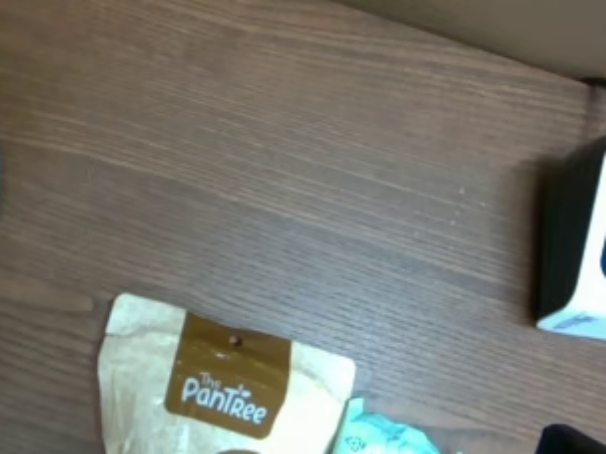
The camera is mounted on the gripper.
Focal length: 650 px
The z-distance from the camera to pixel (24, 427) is 370 mm.
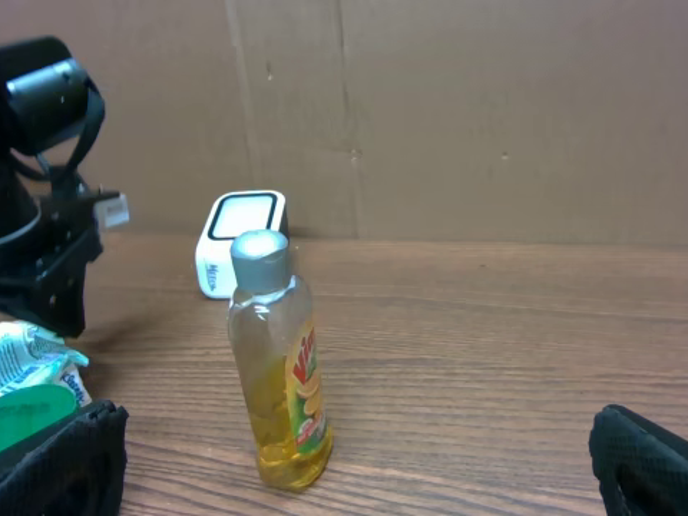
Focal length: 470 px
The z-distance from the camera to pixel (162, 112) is 660 mm.
